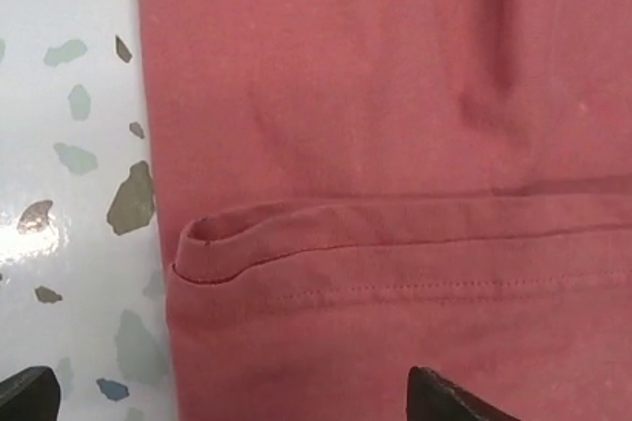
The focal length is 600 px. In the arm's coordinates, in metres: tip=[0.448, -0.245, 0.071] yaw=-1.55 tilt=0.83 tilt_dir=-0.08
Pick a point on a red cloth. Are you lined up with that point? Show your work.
Red cloth: at (449, 128)
Spot straight below the gripper: (219, 351)
Error right in the picture ≈ 0.081 m
Error up in the picture ≈ 0.077 m
Picture right, in the arm's axes = (cos(yaw), sin(yaw)) = (cos(-1.55), sin(-1.55)) = (0.021, -1.000)
Picture up, in the arm's axes = (-sin(yaw), cos(yaw)) = (1.000, 0.021)
Move = error right × picture right + error up × picture up = 0.081 × (0.021, -1.000) + 0.077 × (1.000, 0.021) = (0.079, -0.079) m
Goal = tip + move = (0.448, -0.245) + (0.079, -0.079) = (0.527, -0.324) m
Distance to move = √(0.079² + (-0.079)²) = 0.112 m
Lined up (within 0.02 m)? 0.112 ≥ 0.02, so no
